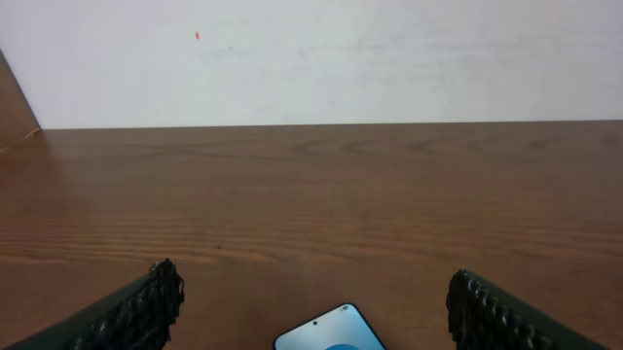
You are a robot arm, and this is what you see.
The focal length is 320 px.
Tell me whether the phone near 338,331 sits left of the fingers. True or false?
false
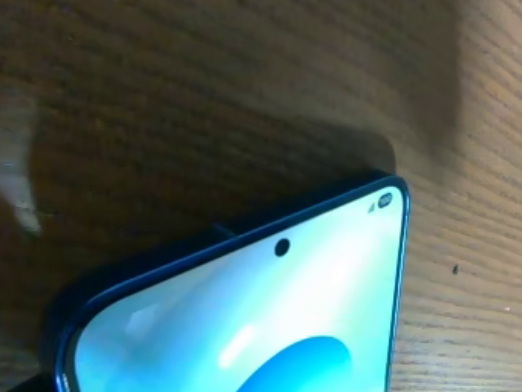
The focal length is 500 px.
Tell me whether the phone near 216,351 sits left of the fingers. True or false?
true
